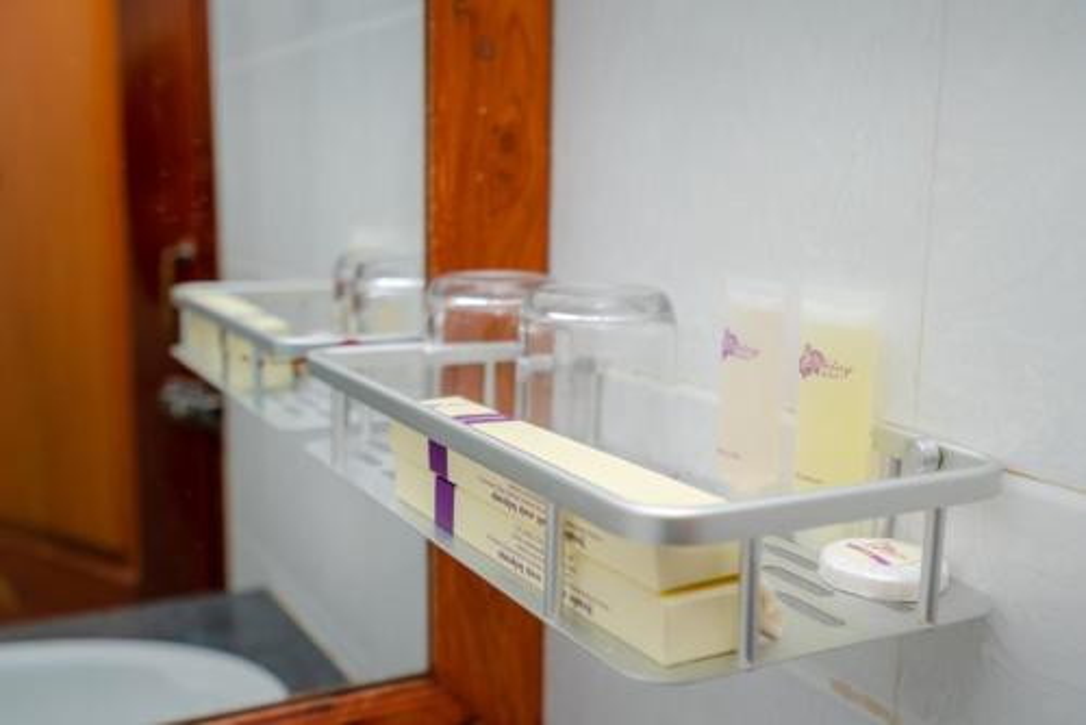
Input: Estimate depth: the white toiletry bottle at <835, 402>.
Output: roughly 24.5 inches
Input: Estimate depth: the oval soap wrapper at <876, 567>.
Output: roughly 23.2 inches
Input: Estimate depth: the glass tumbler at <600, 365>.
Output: roughly 30.3 inches
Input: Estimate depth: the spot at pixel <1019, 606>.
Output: roughly 23.0 inches
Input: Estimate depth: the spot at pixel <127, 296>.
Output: roughly 36.4 inches
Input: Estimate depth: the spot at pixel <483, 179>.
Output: roughly 32.7 inches
